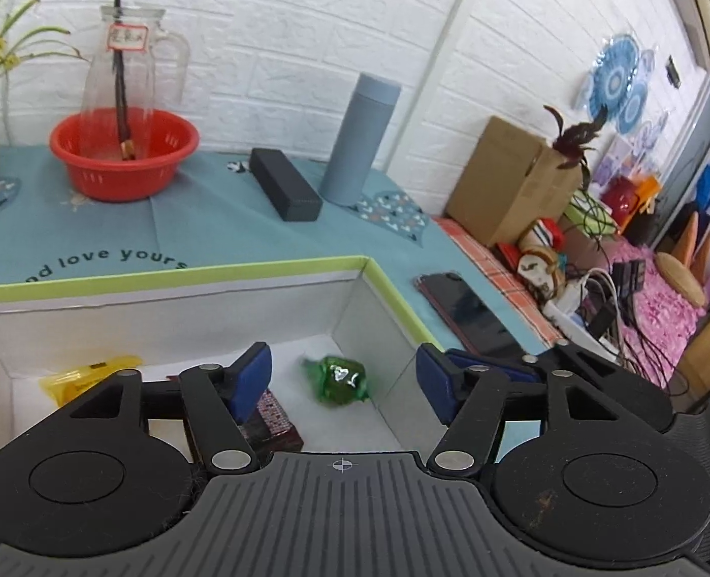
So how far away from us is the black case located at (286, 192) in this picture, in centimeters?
about 43.9cm

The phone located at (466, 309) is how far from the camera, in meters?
about 0.427m

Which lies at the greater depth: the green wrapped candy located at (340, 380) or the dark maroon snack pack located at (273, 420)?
the green wrapped candy

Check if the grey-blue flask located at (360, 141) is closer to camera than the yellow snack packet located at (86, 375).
no

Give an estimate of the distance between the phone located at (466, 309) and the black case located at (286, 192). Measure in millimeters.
about 254mm

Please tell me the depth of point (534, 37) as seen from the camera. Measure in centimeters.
about 60.3cm

